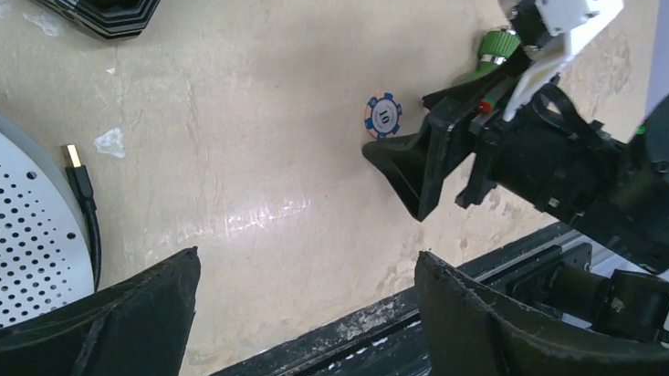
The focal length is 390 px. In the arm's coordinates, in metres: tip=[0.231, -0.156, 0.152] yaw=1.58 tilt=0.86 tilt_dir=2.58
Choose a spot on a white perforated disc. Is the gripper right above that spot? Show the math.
White perforated disc: pixel (11, 251)
Spot straight below the gripper: (203, 201)
Offset right in the image ≈ -0.097 m
Offset up in the image ≈ -0.002 m
Image right, in the arm's axes = (cos(yaw), sin(yaw)) = (cos(1.58), sin(1.58)) = (-0.009, 1.000)
Image up, in the arm's axes = (-sin(yaw), cos(yaw)) = (-1.000, -0.009)
Move = offset right * image right + offset up * image up = -0.097 * (-0.009, 1.000) + (-0.002) * (-1.000, -0.009) = (0.003, -0.097) m
New position = tip + move = (0.231, -0.156) + (0.003, -0.097) = (0.234, -0.253) m
Distance to move = sqrt(0.003^2 + (-0.097)^2) = 0.097 m
Lined up (within 0.02 m)? 0.097 >= 0.02, so no
